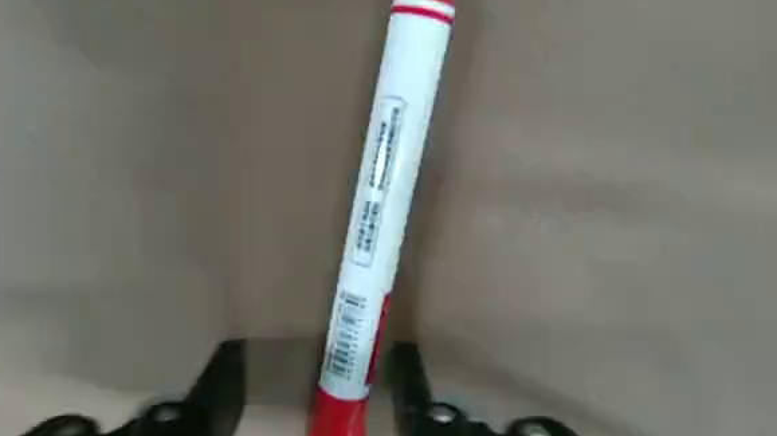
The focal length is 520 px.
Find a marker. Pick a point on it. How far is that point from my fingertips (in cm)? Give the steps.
Where the fingertips would meet: at (322, 366), depth ≈ 15.6 cm
Marker: at (423, 10), depth ≈ 11.6 cm
Ahead = object depth - fingertip depth = 11.6 - 15.6 = -4.0 cm
Right of the fingertips ≈ 2.5 cm
Down from the fingertips ≈ -9.2 cm
Total distance = √(ahead² + right² + down²) = √((-4.0)² + 2.5² + (-9.2)²) = 10.3 cm
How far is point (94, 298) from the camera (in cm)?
14.1
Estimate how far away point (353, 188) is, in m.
0.136
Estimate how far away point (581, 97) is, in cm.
13.4
